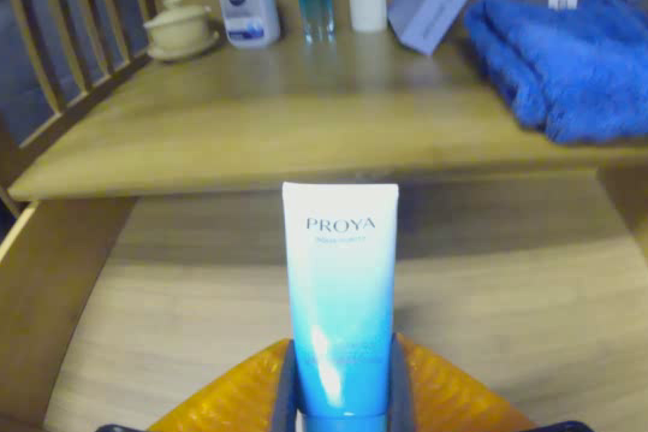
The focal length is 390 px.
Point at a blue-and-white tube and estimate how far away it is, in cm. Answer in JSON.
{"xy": [339, 288], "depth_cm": 12.2}
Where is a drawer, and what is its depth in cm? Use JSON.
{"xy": [23, 312], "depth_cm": 20.6}
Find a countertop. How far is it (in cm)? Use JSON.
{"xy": [239, 131], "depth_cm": 25.4}
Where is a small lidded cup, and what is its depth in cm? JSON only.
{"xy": [179, 30], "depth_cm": 37.5}
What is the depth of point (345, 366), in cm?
11.7
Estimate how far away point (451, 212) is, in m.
0.349
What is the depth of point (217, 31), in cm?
42.7
